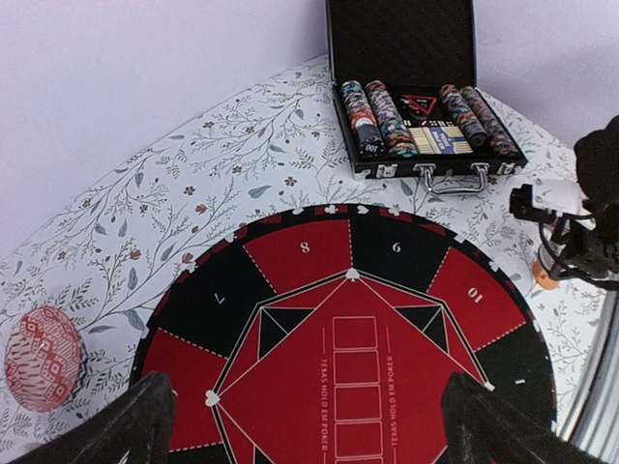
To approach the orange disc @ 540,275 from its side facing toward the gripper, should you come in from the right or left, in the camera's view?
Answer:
Left
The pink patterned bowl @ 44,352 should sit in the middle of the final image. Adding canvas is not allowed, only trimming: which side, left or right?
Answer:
Right
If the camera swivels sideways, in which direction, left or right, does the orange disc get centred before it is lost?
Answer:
Right
